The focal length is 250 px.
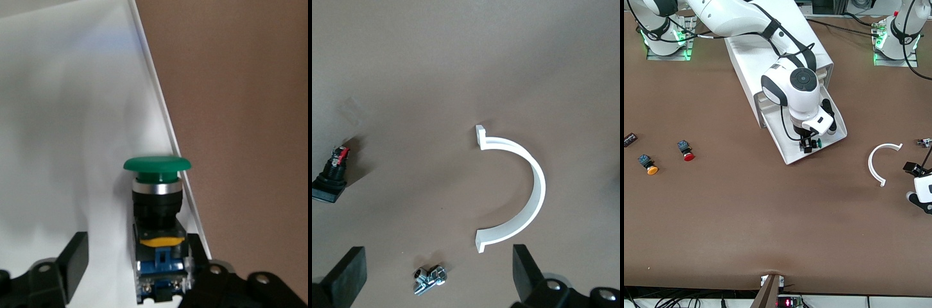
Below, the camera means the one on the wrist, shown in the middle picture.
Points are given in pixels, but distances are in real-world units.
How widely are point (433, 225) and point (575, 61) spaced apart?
28.4 cm

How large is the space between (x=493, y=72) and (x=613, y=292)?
0.796 feet

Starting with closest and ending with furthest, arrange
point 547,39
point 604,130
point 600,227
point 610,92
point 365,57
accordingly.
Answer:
point 365,57
point 547,39
point 610,92
point 604,130
point 600,227

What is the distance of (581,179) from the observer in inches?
14.37

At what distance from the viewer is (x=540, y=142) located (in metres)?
0.332

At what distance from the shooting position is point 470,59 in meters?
0.279

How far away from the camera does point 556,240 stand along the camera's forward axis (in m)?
0.407

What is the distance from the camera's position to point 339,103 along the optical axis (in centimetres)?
27.6

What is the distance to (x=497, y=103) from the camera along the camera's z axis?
303mm

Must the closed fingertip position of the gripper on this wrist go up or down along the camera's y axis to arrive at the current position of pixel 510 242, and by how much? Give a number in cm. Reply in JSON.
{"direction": "down", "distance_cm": 7.6}

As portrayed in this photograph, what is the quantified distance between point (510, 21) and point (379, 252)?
0.355 metres

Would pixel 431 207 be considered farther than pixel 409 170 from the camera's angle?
Yes

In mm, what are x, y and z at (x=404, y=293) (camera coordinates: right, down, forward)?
(-103, 234, 407)

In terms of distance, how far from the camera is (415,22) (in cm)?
25.6

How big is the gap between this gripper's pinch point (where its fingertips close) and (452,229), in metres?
0.211

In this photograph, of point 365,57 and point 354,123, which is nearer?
point 365,57

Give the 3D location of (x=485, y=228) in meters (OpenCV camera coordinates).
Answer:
(0.029, 0.113, 0.377)

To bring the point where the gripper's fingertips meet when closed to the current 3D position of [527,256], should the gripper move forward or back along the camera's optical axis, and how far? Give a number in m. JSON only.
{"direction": "back", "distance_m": 0.031}

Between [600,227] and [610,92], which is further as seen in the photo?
[600,227]

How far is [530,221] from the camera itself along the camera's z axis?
1.157 feet

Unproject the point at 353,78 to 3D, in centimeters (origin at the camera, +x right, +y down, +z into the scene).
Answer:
(-12.4, -8.3, 26.8)

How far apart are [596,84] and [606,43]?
0.046 meters

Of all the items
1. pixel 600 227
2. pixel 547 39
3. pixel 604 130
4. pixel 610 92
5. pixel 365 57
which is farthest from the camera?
pixel 600 227

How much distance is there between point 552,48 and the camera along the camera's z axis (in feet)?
0.942

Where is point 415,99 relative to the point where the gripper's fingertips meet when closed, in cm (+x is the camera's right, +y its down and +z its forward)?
(-4.2, -12.7, 12.4)

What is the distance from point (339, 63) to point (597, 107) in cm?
31.2

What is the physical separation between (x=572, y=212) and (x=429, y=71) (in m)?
0.297
